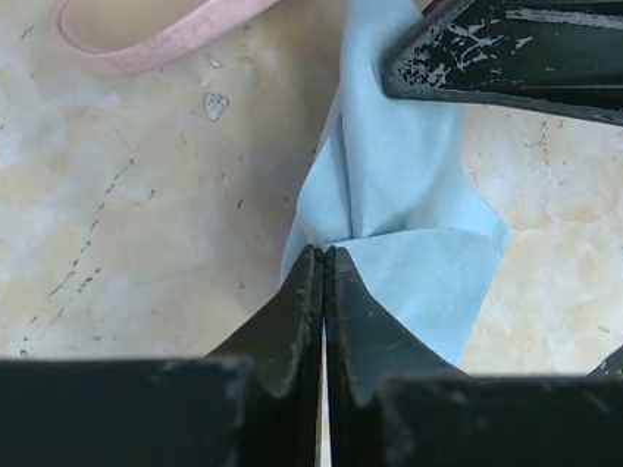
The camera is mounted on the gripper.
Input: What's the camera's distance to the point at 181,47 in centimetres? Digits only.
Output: 14.0
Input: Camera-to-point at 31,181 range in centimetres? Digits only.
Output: 17.8
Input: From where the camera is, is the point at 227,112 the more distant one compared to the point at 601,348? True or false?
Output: False
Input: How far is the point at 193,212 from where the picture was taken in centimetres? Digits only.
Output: 19.1
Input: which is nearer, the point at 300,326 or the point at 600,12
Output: point at 300,326
